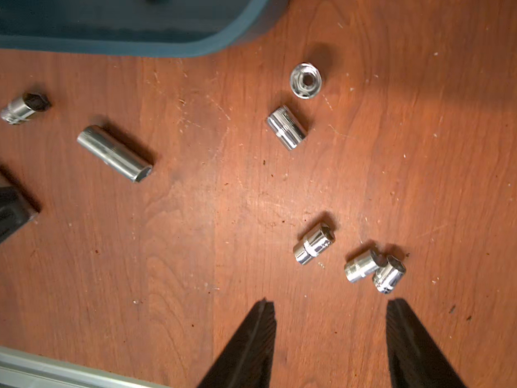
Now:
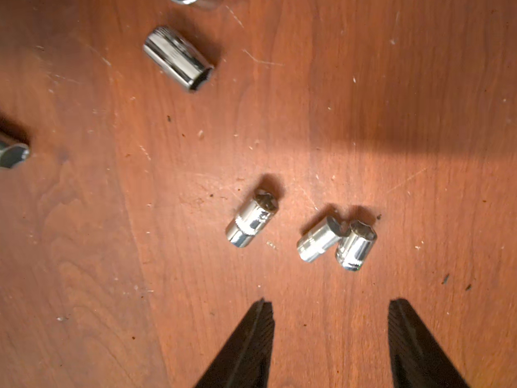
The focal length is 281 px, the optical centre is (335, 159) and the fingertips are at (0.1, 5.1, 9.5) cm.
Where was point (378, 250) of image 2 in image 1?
[404, 280]
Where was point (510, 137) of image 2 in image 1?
[511, 211]
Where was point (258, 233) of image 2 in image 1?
[317, 255]
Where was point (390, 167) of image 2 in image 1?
[421, 220]
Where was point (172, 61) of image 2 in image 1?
[285, 130]
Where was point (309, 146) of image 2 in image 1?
[363, 196]
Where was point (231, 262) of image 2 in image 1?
[287, 274]
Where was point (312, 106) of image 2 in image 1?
[371, 169]
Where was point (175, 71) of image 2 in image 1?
[285, 136]
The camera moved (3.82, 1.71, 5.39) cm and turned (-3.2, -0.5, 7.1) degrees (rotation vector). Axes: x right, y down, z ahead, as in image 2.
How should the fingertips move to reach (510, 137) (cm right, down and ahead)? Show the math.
Same point in image 1: (511, 211)
Lens distortion: small, but non-square pixels can throw off triangulation
Estimated depth ≈ 14.1 cm
Right of the camera = (x - centre x) * depth / focal length = (510 - 335) * 14.1 / 281 = 8.8 cm
Down from the camera = (y - centre y) * depth / focal length = (137 - 159) * 14.1 / 281 = -1.1 cm
Offset = (right, down, depth) - fingertips = (8.8, -1.1, 14.1) - (0.1, 5.1, 9.5) = (8.7, -6.2, 4.6) cm
Between the fingers? no
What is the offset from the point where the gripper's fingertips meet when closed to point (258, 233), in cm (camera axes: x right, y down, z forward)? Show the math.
Same point in image 1: (317, 255)
Lens distortion: small
With the camera's turn undone = (317, 255) rotated by (3.2, 0.5, -7.1) degrees = (331, 239)
Parallax in x = 331 - 258 = 73 px
Pixels from centre = 331 - 335 = -4 px
Depth = (focal length * move right - pixels from centre * move ahead) / parallax = (281 * 3.82 - (-4) * 5.39) / 73 = (1073.42 - (-21.56)) / 73 = 1094.98 / 73 = 15.0 cm
Right of the camera ≈ -4.1 cm
Down from the camera ≈ 3.7 cm
Offset = (right, down, depth) - fingertips = (-4.1, 3.7, 15.0) - (0.1, 5.1, 9.5) = (-4.2, -1.4, 5.5) cm
Between the fingers? no
